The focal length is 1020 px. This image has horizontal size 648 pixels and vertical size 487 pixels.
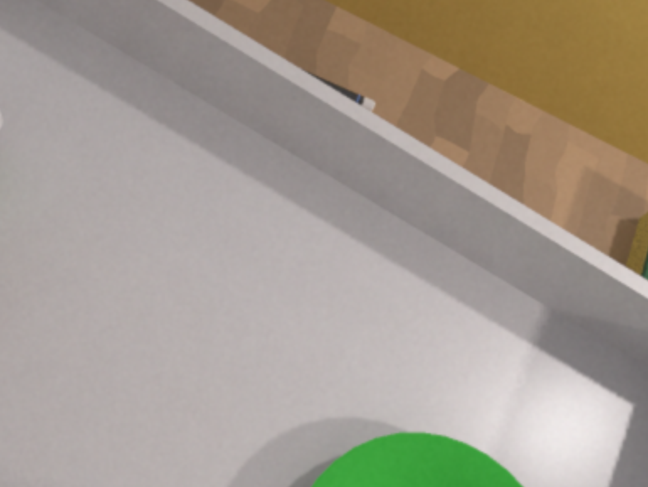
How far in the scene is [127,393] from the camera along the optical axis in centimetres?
63.7

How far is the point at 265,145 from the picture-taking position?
2.446 feet

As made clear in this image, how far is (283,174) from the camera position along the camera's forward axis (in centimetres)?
74.0

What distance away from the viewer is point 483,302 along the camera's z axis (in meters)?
0.748

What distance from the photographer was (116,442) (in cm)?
62.2

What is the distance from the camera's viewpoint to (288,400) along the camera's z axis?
668mm

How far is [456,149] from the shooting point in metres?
0.803

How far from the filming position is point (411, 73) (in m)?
0.821
